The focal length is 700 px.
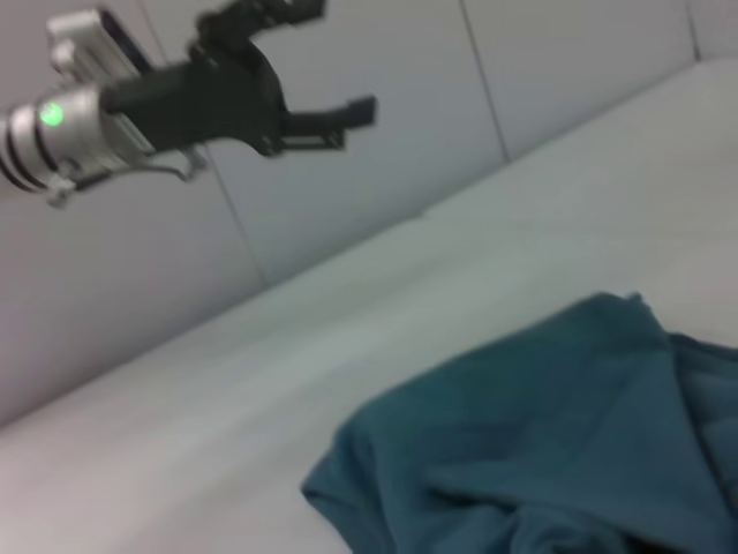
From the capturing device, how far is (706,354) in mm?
378

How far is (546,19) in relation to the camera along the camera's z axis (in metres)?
1.072

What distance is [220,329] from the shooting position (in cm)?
83.6

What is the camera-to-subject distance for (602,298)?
456 mm

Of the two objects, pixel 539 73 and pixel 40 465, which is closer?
pixel 40 465

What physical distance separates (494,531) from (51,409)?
654 mm

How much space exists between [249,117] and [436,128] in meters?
0.612

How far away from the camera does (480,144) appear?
105.2 centimetres

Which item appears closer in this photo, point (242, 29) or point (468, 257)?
point (242, 29)

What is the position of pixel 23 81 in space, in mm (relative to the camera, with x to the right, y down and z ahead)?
(-393, -223, 788)

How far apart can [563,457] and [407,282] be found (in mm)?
423

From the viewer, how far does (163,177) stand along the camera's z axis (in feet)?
2.838

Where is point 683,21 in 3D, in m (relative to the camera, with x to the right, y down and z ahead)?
(0.515, -0.434, 1.181)

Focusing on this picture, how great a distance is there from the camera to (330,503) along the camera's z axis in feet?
1.254

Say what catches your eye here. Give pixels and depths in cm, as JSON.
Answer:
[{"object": "panelled wall", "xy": [385, 100], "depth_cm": 98.0}]

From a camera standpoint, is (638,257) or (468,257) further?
(468,257)

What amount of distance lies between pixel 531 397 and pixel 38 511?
401 millimetres

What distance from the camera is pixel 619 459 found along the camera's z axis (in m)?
0.314
